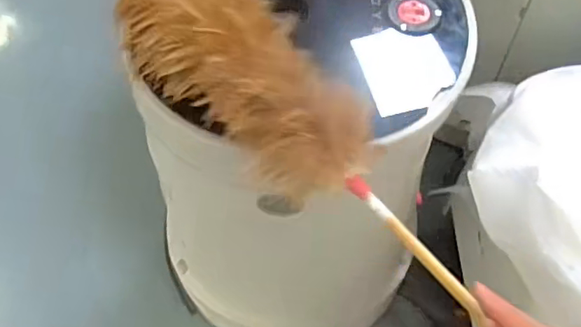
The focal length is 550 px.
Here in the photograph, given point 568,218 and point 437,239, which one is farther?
point 437,239

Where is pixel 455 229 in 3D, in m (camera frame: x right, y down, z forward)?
(0.374, 0.148, 1.271)

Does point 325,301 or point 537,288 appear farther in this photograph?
point 325,301

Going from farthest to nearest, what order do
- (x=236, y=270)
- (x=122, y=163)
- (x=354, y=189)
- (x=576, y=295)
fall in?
(x=122, y=163) → (x=236, y=270) → (x=576, y=295) → (x=354, y=189)

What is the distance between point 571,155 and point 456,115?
639mm

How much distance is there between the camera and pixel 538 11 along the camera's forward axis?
114.5cm

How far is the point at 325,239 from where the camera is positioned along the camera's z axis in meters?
1.28

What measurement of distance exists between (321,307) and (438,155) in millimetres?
539

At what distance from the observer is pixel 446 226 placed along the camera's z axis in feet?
4.37

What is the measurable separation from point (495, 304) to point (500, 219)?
42.7cm

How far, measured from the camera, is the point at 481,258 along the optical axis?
113.8 centimetres

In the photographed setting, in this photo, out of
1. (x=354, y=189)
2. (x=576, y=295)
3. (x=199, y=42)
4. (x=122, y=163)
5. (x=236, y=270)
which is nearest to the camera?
(x=354, y=189)

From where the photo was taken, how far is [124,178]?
5.107 feet

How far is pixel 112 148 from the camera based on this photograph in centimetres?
150.4

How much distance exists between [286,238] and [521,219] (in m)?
0.57

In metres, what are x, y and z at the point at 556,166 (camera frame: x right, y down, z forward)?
(0.400, 0.003, 0.838)

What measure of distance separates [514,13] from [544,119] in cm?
36.5

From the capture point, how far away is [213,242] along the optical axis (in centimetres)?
122.8

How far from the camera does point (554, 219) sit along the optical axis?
82.3 centimetres

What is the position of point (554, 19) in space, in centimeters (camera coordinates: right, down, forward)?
(56.2, -30.9, 117.0)

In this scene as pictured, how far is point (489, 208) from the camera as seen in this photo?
2.814 ft

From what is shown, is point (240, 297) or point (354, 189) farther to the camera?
point (240, 297)

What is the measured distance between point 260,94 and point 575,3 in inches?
34.87
